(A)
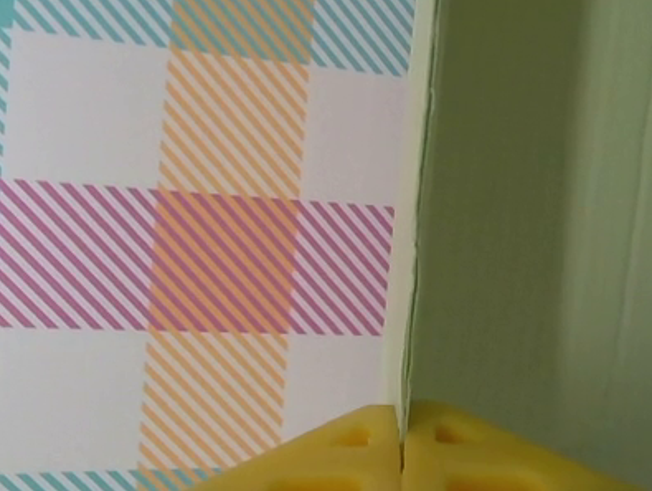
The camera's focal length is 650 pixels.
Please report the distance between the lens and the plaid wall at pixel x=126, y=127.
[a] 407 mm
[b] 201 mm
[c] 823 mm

a

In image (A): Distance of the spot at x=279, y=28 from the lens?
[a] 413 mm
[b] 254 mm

a

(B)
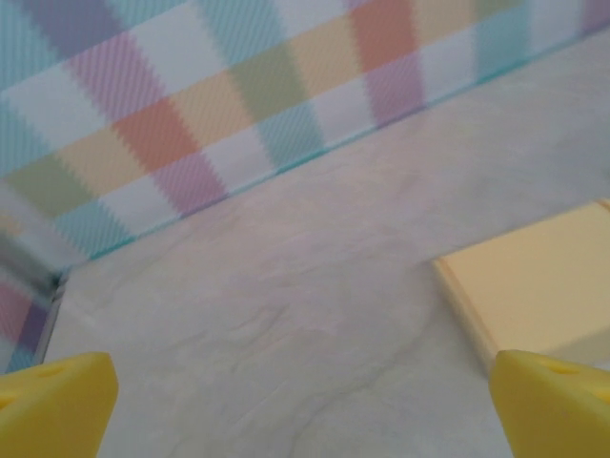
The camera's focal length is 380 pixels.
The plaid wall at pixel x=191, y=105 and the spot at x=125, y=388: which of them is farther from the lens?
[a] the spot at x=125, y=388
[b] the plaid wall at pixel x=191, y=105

b

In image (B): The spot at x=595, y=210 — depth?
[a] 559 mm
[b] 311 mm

b

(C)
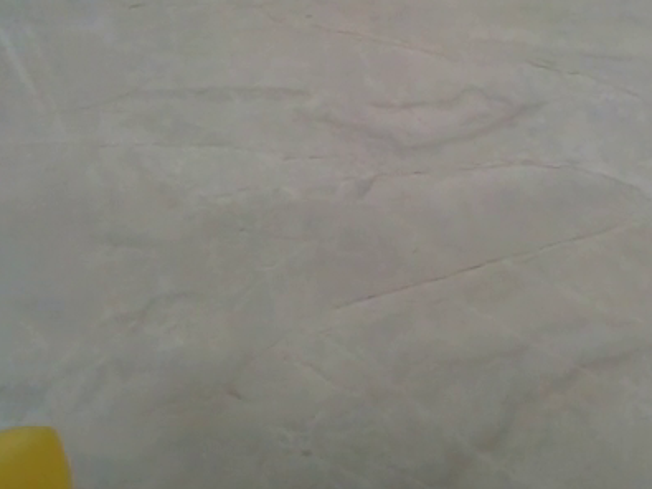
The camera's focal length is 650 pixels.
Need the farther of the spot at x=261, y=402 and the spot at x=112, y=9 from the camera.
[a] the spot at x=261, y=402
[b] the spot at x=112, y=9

b

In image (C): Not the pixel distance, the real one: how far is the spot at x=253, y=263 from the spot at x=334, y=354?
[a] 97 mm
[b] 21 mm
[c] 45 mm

c

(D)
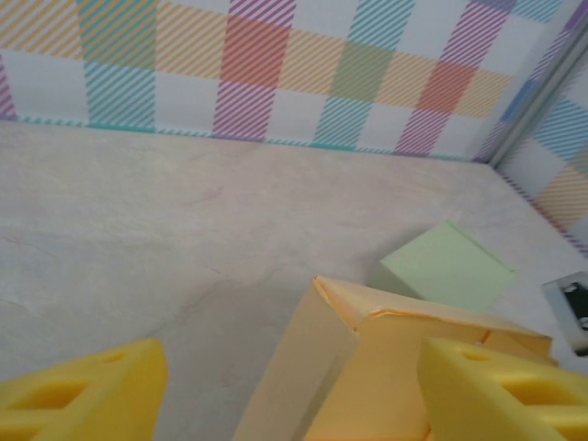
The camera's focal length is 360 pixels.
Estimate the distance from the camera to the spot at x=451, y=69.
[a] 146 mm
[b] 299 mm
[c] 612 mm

c

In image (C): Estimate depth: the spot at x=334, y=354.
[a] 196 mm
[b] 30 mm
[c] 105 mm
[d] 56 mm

a

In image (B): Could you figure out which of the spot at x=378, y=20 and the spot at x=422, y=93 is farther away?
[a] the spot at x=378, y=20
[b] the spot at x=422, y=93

b

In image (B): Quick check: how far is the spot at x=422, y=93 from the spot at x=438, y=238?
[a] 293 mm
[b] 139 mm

a

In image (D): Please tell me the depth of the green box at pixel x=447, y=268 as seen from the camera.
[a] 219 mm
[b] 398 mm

b

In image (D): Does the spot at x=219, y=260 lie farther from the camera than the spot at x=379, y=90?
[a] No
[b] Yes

a

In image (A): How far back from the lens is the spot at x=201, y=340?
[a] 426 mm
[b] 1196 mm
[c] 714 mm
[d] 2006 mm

a

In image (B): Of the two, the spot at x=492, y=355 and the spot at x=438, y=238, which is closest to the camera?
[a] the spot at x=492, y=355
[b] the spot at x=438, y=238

a

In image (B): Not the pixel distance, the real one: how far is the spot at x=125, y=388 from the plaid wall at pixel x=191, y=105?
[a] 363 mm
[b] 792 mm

a

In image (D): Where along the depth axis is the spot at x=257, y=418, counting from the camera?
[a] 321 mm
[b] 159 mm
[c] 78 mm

b

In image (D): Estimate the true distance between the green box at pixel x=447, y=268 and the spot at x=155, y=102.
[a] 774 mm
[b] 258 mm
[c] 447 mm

c

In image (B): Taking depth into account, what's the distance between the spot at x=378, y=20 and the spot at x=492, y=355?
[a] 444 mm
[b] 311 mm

a

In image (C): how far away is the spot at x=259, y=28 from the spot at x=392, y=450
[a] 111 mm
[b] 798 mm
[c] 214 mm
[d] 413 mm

c

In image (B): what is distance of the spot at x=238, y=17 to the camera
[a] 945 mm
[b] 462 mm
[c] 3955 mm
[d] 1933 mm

b

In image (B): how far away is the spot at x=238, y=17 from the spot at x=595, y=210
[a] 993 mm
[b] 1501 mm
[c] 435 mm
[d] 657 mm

c

